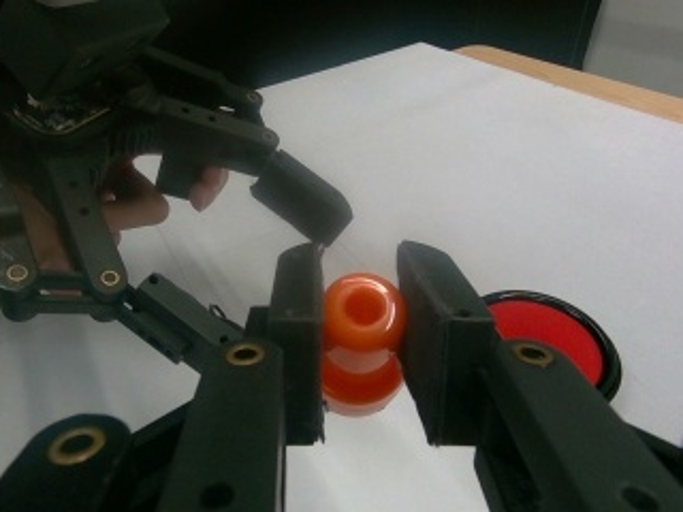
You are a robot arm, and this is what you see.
(1) Which one is more in the foreground, the point at x=498, y=154 or the point at x=293, y=466?
Solution: the point at x=293, y=466
(2) Depth reading at the point at x=451, y=382?
Solution: 7.4 centimetres
(3) Tell me if the point at x=430, y=103 is beyond 20 centimetres from the camera.
Solution: yes
(4) The point at x=645, y=201: more than 20 centimetres from the lens or not?
Solution: yes
(5) What distance is the point at x=197, y=135 from the camera at?
Solution: 17.0 centimetres
(6) How far do you reckon the point at x=645, y=201 is from the point at x=197, y=135?
Solution: 27.9 centimetres
